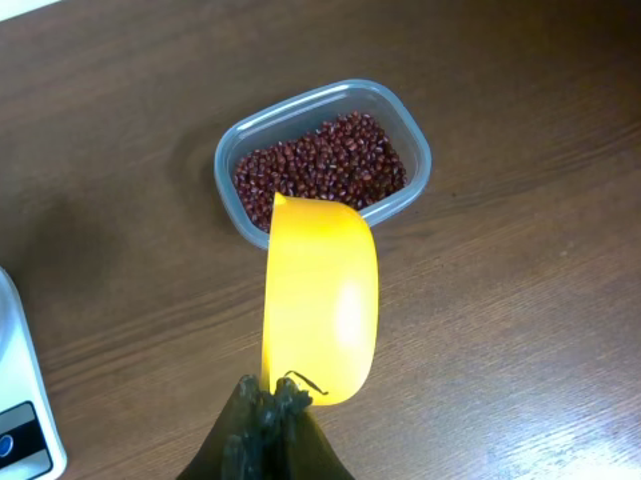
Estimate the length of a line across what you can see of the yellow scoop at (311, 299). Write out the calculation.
Real size ≈ 2.5 cm
Endpoints: (266, 297), (377, 303)
Size in the image = √((377 − 266)² + (303 − 297)²) = 111 px
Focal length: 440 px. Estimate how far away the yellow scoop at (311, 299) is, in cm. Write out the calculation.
Depth = focal length × real size ÷ size in the image = 440 × 2.5 ÷ 111 = 9.9 cm
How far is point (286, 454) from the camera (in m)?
0.062
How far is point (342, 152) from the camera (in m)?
0.374
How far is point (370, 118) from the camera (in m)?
0.374
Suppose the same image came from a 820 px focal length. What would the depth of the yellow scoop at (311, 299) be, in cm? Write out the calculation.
Depth = focal length × real size ÷ size in the image = 820 × 2.5 ÷ 111 = 18.5 cm
